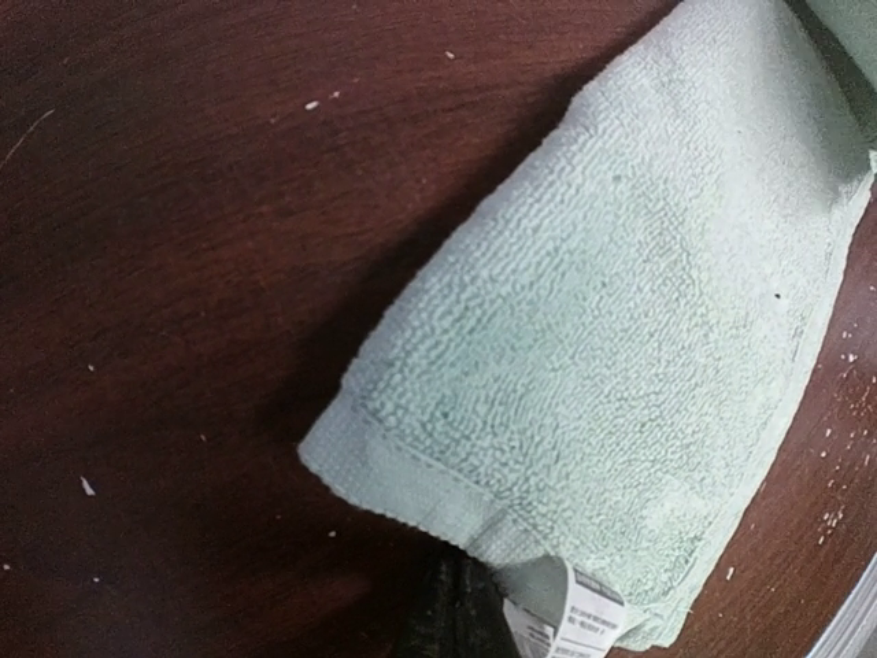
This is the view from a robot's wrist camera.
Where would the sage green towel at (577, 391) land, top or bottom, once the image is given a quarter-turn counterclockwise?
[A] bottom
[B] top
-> B
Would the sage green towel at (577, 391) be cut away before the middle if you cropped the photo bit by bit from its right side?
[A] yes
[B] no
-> A
